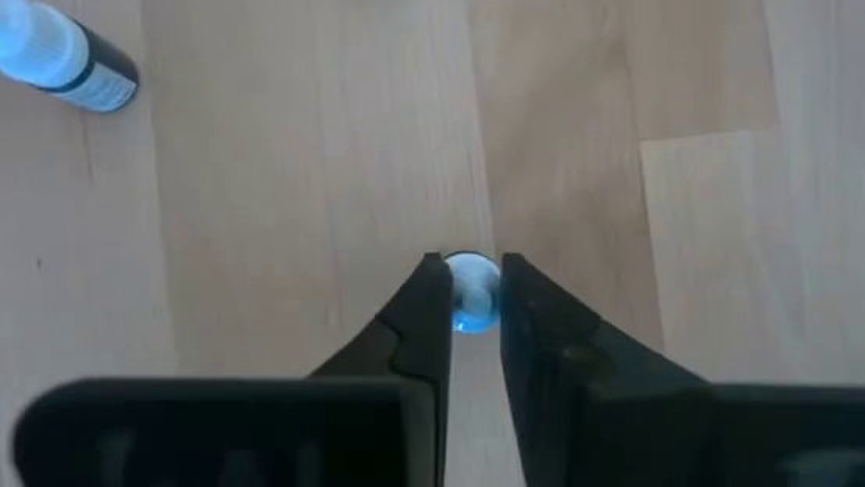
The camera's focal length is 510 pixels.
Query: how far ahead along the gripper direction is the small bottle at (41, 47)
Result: 0.6 in
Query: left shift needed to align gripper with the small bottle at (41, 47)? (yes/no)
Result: yes
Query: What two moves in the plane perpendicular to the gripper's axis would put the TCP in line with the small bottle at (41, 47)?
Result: left by 3.6 in, up by 2.0 in
